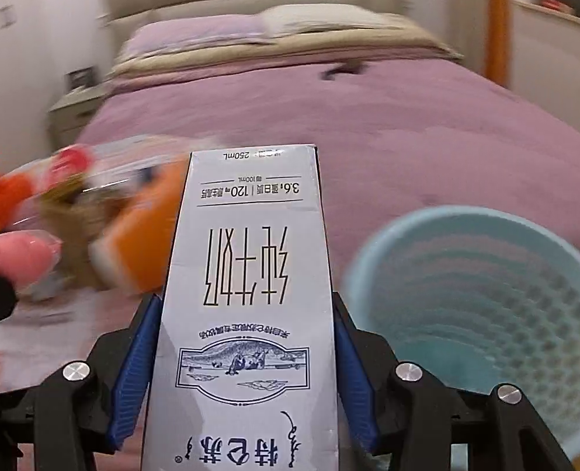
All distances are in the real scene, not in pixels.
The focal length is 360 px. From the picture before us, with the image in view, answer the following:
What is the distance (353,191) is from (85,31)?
2.182 m

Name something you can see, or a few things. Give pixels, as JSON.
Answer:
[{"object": "light blue mesh waste basket", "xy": [497, 333]}]

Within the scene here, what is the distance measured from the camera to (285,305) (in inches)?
4.28

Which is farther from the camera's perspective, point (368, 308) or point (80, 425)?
point (368, 308)

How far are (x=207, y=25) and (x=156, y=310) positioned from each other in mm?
1770

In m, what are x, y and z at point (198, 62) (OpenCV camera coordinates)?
(-0.387, -0.760, 1.410)

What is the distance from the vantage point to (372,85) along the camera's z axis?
1.204m

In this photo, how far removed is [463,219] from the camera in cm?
33.2

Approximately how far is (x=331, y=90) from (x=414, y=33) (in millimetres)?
825

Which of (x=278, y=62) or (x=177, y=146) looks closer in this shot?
(x=177, y=146)

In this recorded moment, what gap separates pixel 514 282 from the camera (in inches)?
13.53

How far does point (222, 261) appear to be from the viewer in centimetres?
11.8

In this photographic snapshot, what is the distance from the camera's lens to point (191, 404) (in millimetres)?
91

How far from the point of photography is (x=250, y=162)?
5.63 inches

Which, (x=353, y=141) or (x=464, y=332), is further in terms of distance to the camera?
(x=353, y=141)

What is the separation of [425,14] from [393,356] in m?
2.755

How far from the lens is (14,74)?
1.393m

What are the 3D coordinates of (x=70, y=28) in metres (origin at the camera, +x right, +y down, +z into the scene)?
(-1.395, -1.350, 1.735)
